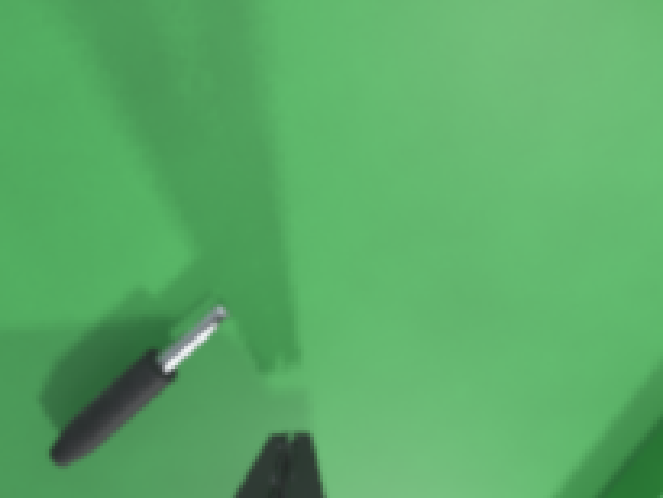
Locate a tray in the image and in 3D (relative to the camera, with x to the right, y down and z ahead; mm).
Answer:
[98, 105], at (-40, -26, 137)

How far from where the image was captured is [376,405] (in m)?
0.169

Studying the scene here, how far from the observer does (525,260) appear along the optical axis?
0.155 meters

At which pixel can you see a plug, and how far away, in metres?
(130, 392), 0.155 metres

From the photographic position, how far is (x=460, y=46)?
135 millimetres

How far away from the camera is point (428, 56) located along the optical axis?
0.135 meters
